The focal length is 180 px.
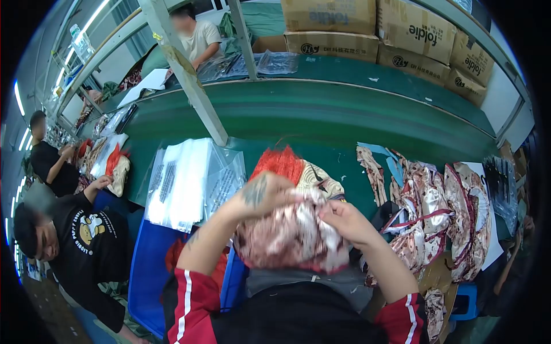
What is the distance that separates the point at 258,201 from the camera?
286 mm

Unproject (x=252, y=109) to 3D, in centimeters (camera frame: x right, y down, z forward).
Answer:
(-8.2, -30.3, 76.3)

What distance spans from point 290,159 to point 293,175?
4.4 centimetres

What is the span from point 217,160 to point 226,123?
0.826 ft

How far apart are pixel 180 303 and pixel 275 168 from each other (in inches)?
15.81

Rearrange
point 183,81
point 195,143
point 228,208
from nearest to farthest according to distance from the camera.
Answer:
point 228,208 → point 183,81 → point 195,143

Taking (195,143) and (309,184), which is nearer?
(309,184)

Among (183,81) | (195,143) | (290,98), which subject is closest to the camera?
(183,81)

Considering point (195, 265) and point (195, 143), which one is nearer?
point (195, 265)

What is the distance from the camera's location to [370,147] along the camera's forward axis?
0.544 m

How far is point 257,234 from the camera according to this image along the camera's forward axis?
324 millimetres

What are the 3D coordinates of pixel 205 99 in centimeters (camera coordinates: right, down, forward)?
(-19.1, -22.3, 45.4)

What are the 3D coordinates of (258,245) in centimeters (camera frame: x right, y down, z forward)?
(-2.4, 13.5, 32.6)

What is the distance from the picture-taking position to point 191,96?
16.60 inches

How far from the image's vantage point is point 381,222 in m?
0.415

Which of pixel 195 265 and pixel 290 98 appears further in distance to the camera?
pixel 290 98

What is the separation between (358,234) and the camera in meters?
0.270

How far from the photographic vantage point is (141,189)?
622 mm

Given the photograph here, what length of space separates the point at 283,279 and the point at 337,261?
268 mm

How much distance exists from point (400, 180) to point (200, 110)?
0.667 meters

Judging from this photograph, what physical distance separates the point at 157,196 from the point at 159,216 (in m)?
0.087

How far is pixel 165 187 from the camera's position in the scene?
588 mm

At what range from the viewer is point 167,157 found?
2.117ft
